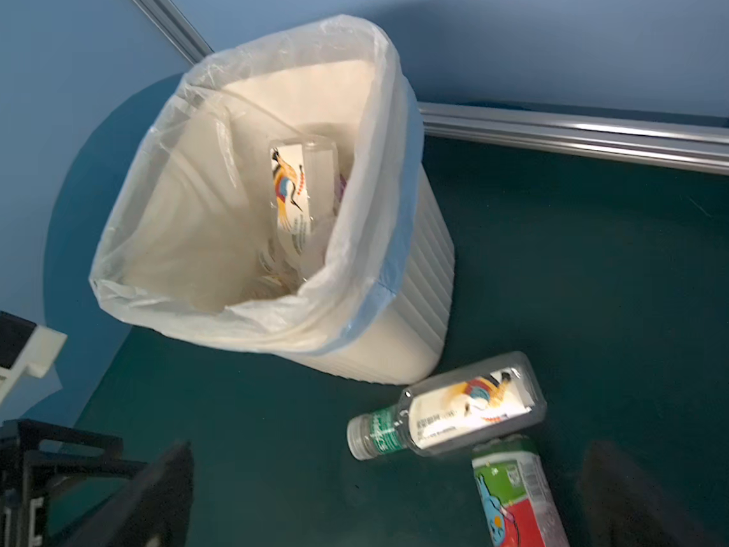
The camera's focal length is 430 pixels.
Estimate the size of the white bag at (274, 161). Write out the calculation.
True size ≈ 25.8 cm
Opposite edges: (228, 349), (308, 25)
Size in pixels = √((308 - 228)² + (349 - 25)²) = 334 px
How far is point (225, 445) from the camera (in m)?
0.56
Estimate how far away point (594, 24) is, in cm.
39.5
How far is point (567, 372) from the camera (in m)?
0.45
